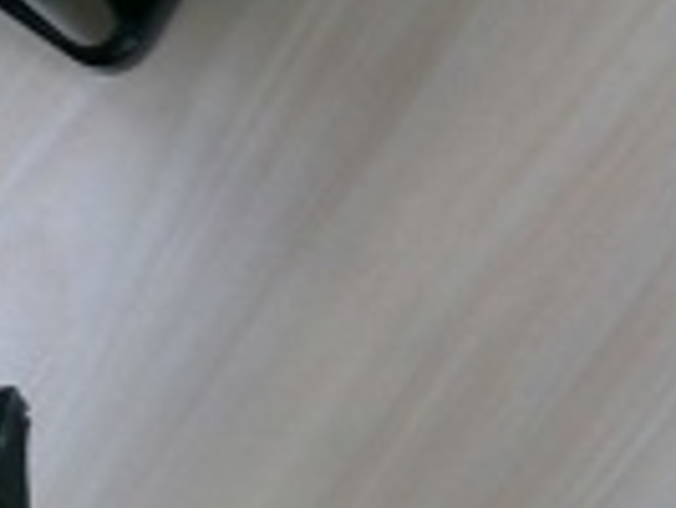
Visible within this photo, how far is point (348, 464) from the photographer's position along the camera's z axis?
1.009 feet

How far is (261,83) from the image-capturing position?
11.96 inches

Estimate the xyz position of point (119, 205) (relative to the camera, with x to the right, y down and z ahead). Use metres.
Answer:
(-0.060, -0.013, 0.303)

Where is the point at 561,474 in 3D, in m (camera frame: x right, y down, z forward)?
(0.063, 0.063, 0.310)

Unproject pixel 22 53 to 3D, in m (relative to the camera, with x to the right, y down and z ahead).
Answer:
(-0.085, -0.053, 0.300)

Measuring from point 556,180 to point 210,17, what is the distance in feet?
0.336

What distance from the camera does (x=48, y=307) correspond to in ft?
0.993

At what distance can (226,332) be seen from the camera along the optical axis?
305mm

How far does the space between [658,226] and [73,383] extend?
16.6 cm

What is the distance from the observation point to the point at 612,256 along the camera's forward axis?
308 mm

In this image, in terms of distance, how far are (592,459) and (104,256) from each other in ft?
0.484

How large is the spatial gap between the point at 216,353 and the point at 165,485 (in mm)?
41

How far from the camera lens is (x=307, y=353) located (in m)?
0.306

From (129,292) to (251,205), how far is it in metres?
0.041

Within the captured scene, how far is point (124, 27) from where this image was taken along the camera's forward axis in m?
0.289

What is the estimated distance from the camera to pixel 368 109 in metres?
0.305

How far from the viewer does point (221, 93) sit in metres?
0.303
